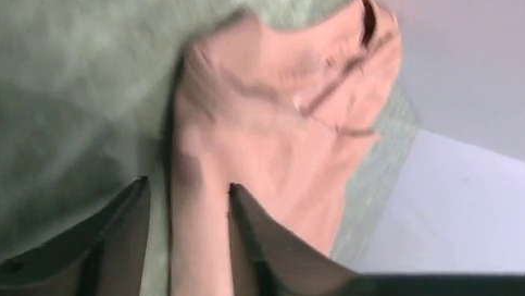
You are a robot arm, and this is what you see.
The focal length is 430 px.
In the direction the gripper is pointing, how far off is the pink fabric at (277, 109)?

4.5 centimeters

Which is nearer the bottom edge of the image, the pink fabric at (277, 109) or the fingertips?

the fingertips

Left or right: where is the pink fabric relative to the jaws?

right

